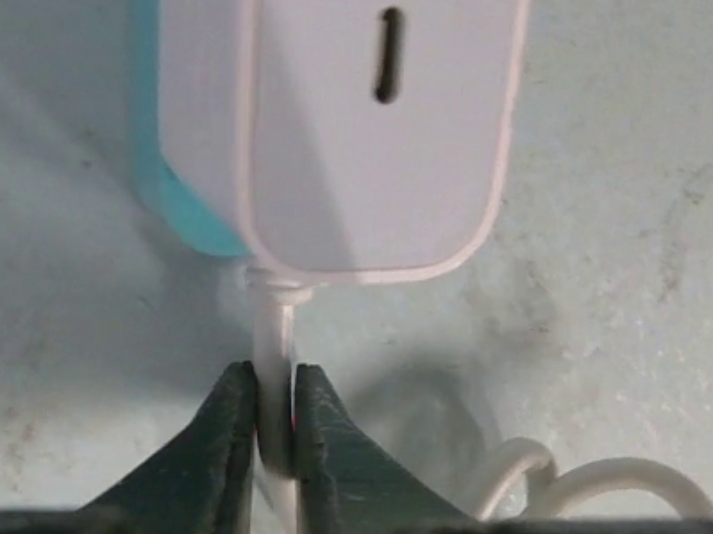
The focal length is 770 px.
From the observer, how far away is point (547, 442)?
18.5 centimetres

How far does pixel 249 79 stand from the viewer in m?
0.077

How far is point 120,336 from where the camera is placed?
138 millimetres

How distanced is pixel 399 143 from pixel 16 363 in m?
0.087

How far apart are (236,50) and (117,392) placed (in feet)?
0.280

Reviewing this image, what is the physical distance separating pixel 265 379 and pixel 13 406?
46mm

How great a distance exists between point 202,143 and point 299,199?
14mm

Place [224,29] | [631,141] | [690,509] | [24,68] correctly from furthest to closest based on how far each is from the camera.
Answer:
[690,509]
[631,141]
[24,68]
[224,29]

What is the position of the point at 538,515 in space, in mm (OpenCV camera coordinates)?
(41, 57, 180)

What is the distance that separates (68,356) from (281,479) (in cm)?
4.7

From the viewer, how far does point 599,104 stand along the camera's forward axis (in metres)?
0.168

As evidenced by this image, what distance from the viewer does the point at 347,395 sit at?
0.160 metres

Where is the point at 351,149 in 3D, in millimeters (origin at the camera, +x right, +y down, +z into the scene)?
(-1, -12, 82)

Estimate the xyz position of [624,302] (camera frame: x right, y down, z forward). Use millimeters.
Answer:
(61, 8, 184)

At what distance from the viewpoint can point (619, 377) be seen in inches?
7.44

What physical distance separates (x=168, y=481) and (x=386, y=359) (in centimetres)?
8.1

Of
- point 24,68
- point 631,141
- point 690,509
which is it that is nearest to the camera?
point 24,68

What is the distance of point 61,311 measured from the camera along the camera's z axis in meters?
0.133

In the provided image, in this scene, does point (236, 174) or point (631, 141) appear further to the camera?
point (631, 141)

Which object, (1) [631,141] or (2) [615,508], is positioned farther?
(2) [615,508]

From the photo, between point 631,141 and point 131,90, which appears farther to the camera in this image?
point 631,141

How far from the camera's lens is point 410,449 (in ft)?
0.558

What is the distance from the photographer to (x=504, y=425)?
17.9 cm
